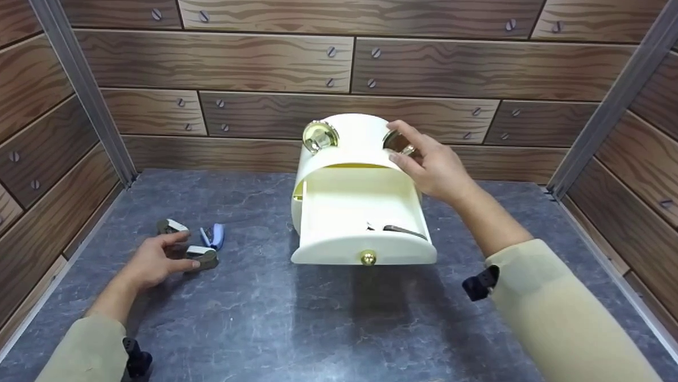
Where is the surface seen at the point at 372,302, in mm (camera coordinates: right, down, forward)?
(61, 208, 583)

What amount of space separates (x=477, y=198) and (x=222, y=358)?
46.2cm

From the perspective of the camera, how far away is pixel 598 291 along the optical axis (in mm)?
649

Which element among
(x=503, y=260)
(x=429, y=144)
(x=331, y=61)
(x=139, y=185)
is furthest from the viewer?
(x=139, y=185)

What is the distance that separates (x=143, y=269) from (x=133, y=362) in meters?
0.14

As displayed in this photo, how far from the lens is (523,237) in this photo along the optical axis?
0.41 m

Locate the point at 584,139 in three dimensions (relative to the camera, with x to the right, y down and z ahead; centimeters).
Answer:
(60.5, -12.7, 80.8)

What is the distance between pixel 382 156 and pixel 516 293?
0.853 feet

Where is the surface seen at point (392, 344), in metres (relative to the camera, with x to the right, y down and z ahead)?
(0.089, 0.259, 0.530)

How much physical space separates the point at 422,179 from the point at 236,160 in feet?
1.78

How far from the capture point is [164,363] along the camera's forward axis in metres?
0.48

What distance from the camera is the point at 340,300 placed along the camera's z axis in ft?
1.91

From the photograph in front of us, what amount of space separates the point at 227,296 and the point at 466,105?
67.3 cm

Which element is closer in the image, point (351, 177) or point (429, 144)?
point (429, 144)

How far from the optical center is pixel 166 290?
1.872ft

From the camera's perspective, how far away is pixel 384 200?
20.91 inches

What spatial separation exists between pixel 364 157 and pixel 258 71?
0.34 m

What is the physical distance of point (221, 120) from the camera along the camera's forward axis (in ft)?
2.46

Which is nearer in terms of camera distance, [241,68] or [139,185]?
[241,68]

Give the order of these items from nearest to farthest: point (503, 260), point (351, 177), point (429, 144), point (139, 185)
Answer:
point (503, 260) < point (429, 144) < point (351, 177) < point (139, 185)

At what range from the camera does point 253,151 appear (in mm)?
816

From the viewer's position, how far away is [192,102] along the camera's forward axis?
0.71 m

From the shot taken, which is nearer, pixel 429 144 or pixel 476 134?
pixel 429 144
